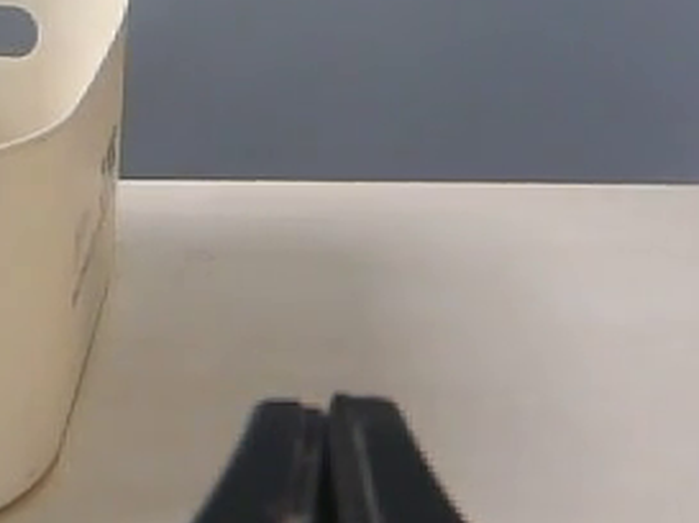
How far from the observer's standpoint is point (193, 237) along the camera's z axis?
644 mm

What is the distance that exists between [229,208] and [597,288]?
0.198 metres

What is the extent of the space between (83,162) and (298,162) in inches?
24.03

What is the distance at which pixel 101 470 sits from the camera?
0.472m

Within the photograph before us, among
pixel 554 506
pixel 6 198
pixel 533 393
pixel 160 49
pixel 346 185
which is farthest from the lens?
pixel 160 49

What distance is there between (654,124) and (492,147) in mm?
137

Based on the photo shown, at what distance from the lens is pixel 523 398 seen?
533mm

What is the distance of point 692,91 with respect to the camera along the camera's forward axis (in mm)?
1050

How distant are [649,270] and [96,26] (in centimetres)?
29.8

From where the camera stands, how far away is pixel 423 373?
21.42 inches

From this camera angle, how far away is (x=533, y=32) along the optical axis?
1.015 meters

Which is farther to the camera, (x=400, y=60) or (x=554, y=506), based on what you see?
(x=400, y=60)

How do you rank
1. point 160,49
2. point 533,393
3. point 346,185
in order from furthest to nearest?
point 160,49, point 346,185, point 533,393

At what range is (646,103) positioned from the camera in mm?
1052

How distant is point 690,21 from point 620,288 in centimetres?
47.4

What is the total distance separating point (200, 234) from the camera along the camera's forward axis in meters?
0.647

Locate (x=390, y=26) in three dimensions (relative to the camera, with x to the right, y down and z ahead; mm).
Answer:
(33, -188, 1003)

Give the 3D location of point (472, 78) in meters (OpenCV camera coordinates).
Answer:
(0.101, -0.151, 1.029)

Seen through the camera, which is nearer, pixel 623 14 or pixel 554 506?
pixel 554 506

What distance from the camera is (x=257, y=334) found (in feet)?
1.856

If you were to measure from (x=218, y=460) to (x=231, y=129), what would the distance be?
22.83 inches

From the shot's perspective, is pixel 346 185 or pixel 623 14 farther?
pixel 623 14

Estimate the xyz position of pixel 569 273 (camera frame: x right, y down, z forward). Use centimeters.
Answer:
(11.0, 0.5, 63.4)
